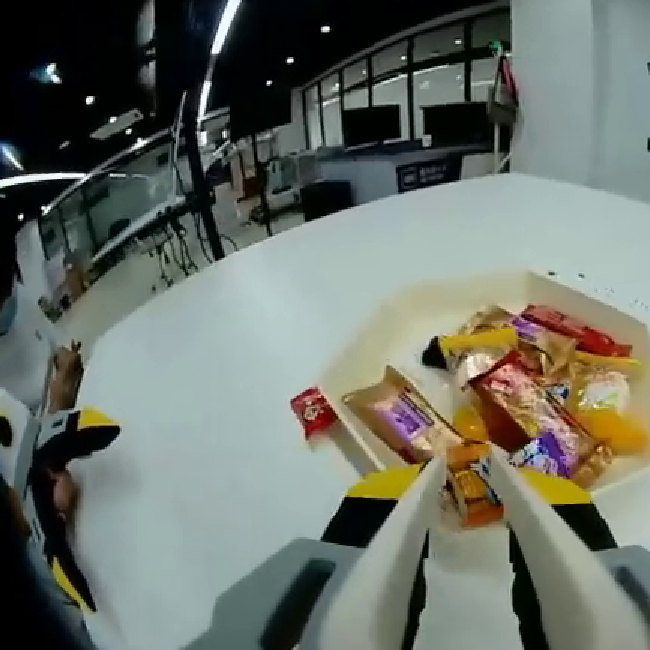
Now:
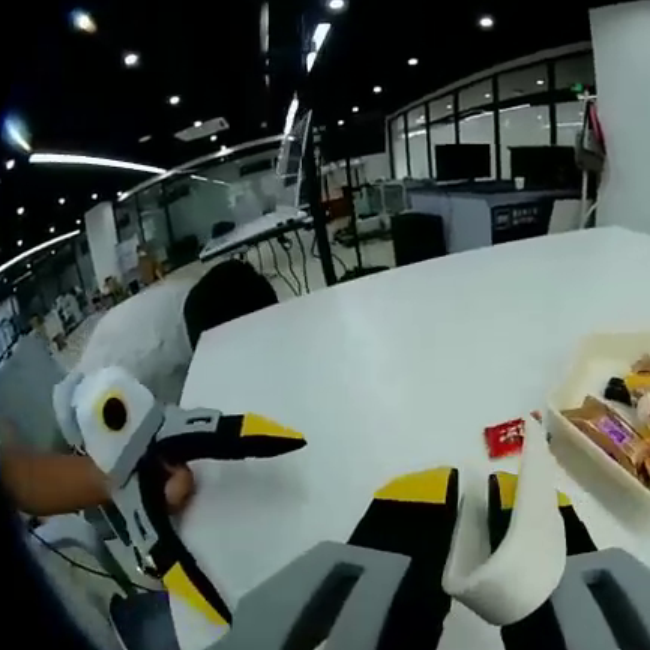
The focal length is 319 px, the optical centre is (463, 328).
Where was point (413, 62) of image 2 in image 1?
[326, 29]
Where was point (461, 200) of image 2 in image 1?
[367, 163]
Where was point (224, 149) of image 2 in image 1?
[139, 141]
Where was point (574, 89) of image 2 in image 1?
[491, 46]
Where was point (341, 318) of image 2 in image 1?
[199, 301]
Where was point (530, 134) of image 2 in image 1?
[445, 93]
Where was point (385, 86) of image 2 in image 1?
[297, 56]
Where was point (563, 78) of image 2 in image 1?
[481, 36]
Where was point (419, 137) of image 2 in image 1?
[333, 105]
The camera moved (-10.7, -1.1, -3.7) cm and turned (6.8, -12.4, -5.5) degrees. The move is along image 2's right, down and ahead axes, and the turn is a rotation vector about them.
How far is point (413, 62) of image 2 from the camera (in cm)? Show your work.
Same point in image 1: (326, 29)
Lens distortion: too large to triangulate
Depth ≈ 318.6 cm
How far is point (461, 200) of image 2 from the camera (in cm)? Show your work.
Same point in image 1: (367, 163)
Lens distortion: too large to triangulate
Depth ≈ 220.1 cm
